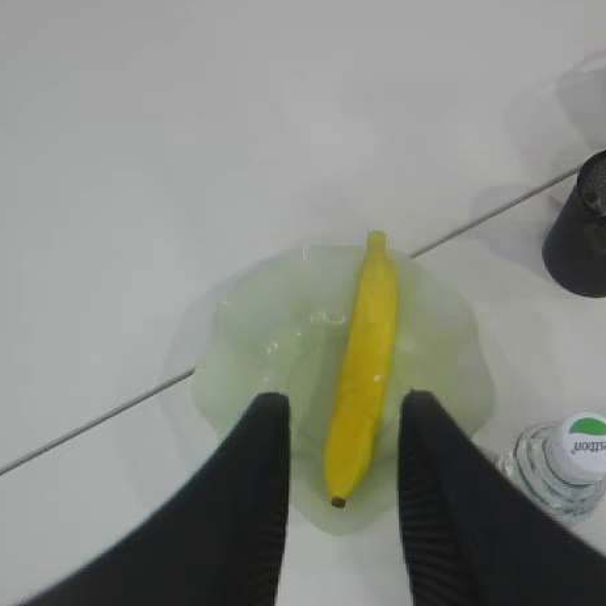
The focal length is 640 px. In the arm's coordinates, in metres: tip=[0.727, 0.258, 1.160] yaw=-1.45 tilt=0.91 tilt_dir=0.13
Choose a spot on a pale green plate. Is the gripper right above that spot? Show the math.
Pale green plate: at (437, 316)
Where the gripper would land: (341, 601)
Gap right in the image: about 0.077 m
Gap up in the image: about 0.199 m
Image right, in the arm's axes = (cos(yaw), sin(yaw)) = (cos(-1.45), sin(-1.45)) = (0.121, -0.993)
Image up, in the arm's axes = (-sin(yaw), cos(yaw)) = (0.993, 0.121)
Move = gap right * image right + gap up * image up = 0.077 * (0.121, -0.993) + 0.199 * (0.993, 0.121) = (0.207, -0.052) m
Target = tip + move = (0.727, 0.258) + (0.207, -0.052) = (0.934, 0.206) m
Distance to move = sqrt(0.207^2 + (-0.052)^2) = 0.213 m
Lined up (within 0.02 m)? 0.213 >= 0.02, so no
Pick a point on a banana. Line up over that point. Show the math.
Banana: at (358, 365)
Where the gripper would land: (341, 601)
Gap right in the image: about 0.013 m
Gap up in the image: about 0.158 m
Image right, in the arm's axes = (cos(yaw), sin(yaw)) = (cos(-1.45), sin(-1.45)) = (0.121, -0.993)
Image up, in the arm's axes = (-sin(yaw), cos(yaw)) = (0.993, 0.121)
Move = gap right * image right + gap up * image up = 0.013 * (0.121, -0.993) + 0.158 * (0.993, 0.121) = (0.158, 0.006) m
Target = tip + move = (0.727, 0.258) + (0.158, 0.006) = (0.885, 0.264) m
Distance to move = sqrt(0.158^2 + 0.006^2) = 0.158 m
Lined up before moving (within 0.02 m)? 0.158 >= 0.02, so no
